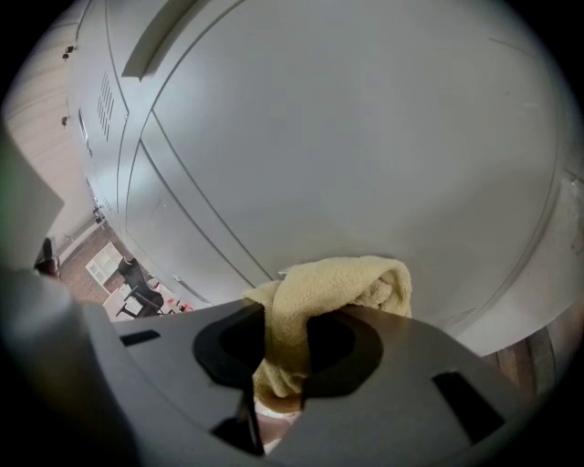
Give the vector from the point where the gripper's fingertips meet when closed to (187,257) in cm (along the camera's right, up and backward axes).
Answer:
(-11.0, 2.4, -2.5)

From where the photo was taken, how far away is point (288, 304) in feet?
0.25

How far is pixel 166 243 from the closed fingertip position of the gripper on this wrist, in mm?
149

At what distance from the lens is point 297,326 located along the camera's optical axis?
0.239 feet

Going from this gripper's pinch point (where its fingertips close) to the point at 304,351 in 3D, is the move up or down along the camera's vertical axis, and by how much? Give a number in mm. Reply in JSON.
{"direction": "down", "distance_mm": 28}

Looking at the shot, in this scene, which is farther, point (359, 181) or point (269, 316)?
point (269, 316)

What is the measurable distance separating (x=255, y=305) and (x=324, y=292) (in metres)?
0.04

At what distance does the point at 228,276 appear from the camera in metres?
0.13

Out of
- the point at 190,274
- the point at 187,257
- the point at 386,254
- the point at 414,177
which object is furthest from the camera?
the point at 190,274

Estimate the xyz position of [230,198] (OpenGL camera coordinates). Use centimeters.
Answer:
(-3.3, 1.8, -6.9)

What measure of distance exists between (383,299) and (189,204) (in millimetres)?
145

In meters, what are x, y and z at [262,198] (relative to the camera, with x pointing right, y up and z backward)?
(-0.015, 0.016, -0.064)

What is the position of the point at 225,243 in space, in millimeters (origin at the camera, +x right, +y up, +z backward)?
(-48, -8, -94)

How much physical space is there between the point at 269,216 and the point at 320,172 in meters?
0.03

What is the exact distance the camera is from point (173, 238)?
11.6 centimetres

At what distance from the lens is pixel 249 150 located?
0.169ft

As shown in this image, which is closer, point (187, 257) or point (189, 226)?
point (189, 226)

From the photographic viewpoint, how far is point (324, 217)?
0.06 metres

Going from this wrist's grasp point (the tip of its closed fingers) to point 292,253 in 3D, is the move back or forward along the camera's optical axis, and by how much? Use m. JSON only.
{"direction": "back", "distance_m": 0.024}

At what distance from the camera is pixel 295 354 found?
0.07m

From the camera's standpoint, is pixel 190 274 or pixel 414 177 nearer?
pixel 414 177

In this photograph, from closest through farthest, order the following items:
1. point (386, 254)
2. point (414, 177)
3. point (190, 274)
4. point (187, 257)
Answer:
point (414, 177)
point (386, 254)
point (187, 257)
point (190, 274)

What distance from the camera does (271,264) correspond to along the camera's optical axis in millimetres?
95

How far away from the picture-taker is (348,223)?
6.1 centimetres

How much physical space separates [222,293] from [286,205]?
167mm
